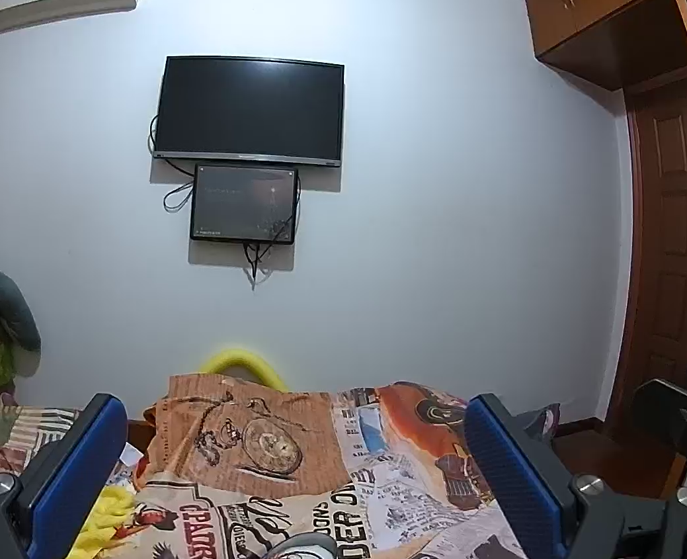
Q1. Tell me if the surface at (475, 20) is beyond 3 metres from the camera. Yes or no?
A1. No.

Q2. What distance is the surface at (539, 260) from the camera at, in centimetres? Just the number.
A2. 186.3

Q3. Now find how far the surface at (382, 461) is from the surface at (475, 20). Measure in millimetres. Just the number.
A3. 2039

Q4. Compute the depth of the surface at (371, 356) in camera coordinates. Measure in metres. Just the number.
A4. 1.713

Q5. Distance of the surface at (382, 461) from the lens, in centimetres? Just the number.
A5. 68.2

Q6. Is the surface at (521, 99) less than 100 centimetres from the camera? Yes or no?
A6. No.

